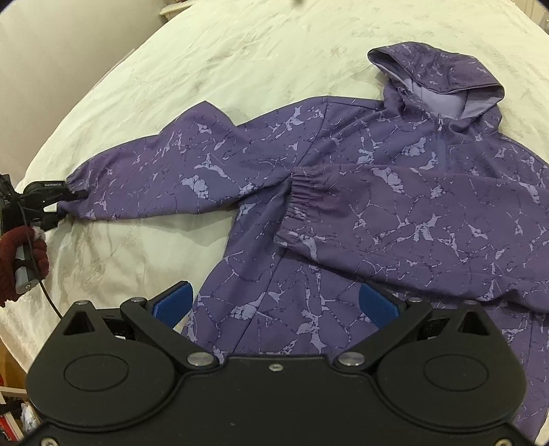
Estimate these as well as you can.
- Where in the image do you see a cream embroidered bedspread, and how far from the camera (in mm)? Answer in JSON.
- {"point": [213, 58], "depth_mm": 434}
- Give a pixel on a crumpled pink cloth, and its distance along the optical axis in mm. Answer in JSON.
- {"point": null, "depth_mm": null}
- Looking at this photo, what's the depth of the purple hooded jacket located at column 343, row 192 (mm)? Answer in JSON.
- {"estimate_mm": 259}
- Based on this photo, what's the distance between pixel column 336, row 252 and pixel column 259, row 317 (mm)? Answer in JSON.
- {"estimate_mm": 91}
